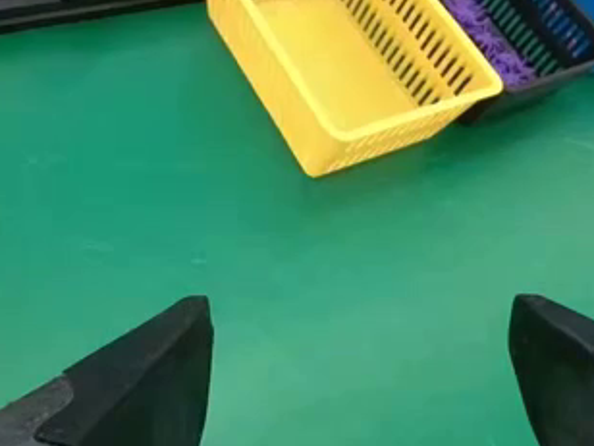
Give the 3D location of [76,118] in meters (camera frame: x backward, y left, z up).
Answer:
(-0.306, 0.108, 0.051)

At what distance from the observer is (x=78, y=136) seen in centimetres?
30.2

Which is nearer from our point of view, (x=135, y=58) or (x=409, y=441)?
(x=409, y=441)

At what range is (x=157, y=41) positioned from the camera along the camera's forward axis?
1.131 feet

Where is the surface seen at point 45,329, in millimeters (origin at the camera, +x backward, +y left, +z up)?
(-253, 102, -43)

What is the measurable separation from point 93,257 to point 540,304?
0.707ft

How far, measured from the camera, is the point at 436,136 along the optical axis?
0.37 m

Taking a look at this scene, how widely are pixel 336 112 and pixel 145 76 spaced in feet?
0.34

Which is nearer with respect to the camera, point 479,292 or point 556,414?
point 556,414

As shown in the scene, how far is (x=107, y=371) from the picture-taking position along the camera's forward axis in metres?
0.08

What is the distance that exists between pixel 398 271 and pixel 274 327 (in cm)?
7.4

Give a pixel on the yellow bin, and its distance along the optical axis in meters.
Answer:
(338, 29), 0.379 meters

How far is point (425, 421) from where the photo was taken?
280 mm

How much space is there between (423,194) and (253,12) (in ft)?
0.44

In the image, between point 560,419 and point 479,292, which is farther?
point 479,292

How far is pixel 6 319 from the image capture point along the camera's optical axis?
25.0 centimetres

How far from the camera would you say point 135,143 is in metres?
0.31

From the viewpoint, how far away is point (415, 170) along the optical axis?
35.3cm
